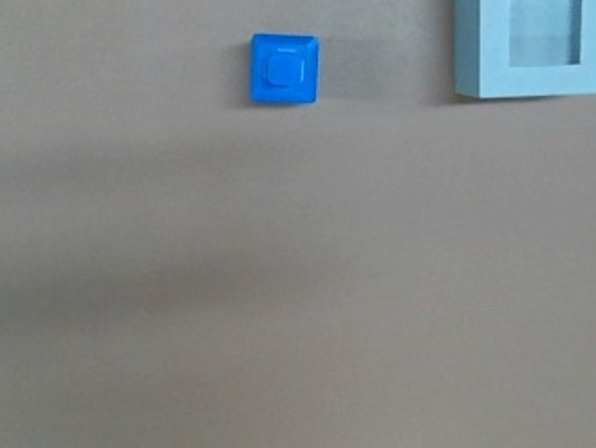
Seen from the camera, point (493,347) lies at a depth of 59.2 cm.
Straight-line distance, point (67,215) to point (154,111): 11.1 cm.
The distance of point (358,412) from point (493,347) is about 13.0 cm.
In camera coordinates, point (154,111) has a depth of 55.2 cm.
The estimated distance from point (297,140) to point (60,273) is 22.2 cm.
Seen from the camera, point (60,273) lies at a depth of 57.8 cm.
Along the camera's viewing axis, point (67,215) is 56.8 cm out.
